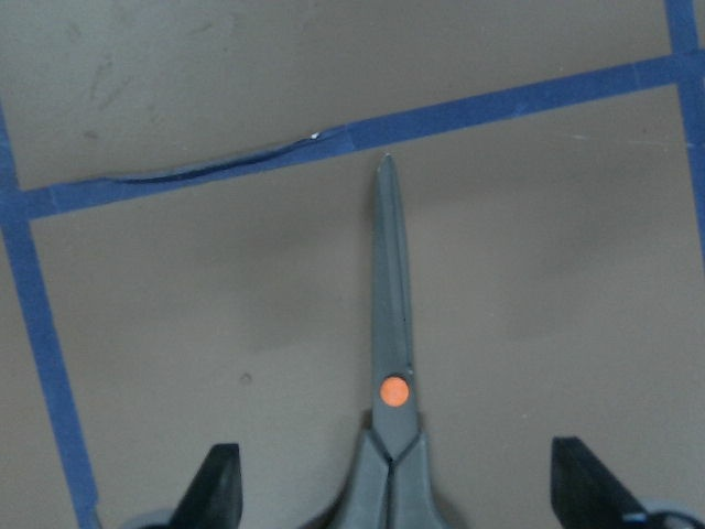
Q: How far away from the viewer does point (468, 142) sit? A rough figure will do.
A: From the viewpoint of this photo, point (468, 142) is 0.18 m away.
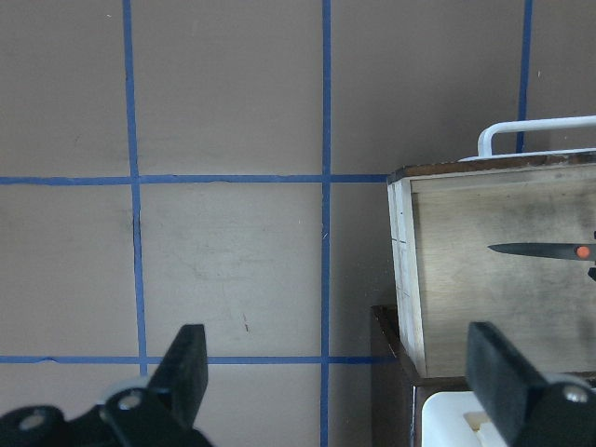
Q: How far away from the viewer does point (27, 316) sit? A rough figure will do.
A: From the viewpoint of this photo, point (27, 316) is 0.56 m away.
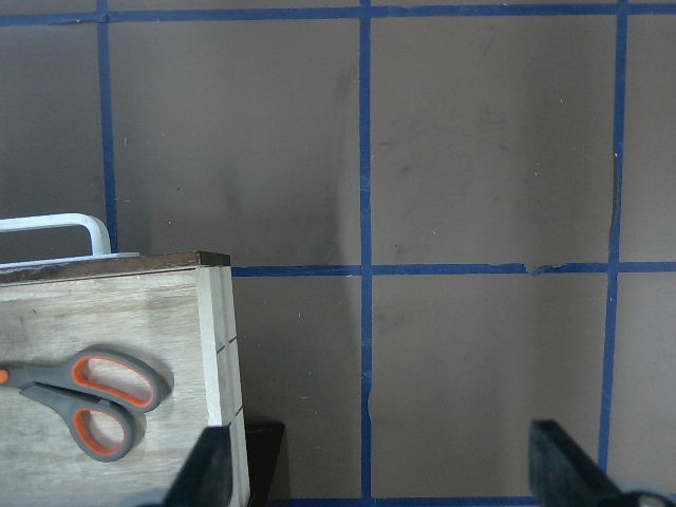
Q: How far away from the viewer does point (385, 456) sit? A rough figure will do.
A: From the viewpoint of this photo, point (385, 456) is 0.49 m away.
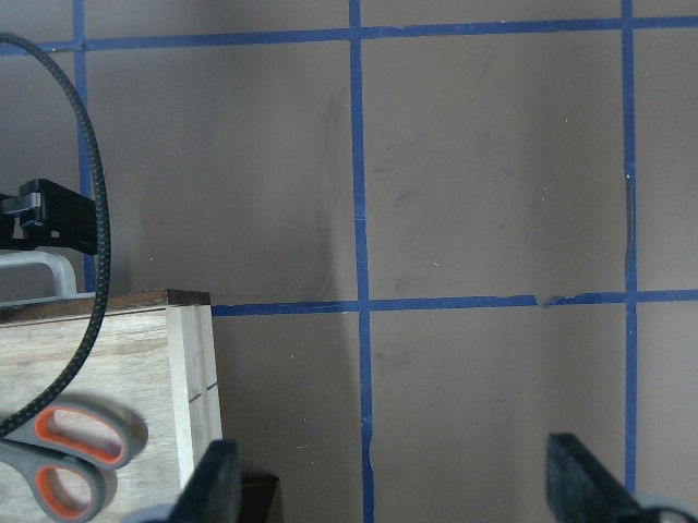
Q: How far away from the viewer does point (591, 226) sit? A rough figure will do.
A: From the viewpoint of this photo, point (591, 226) is 0.44 m away.
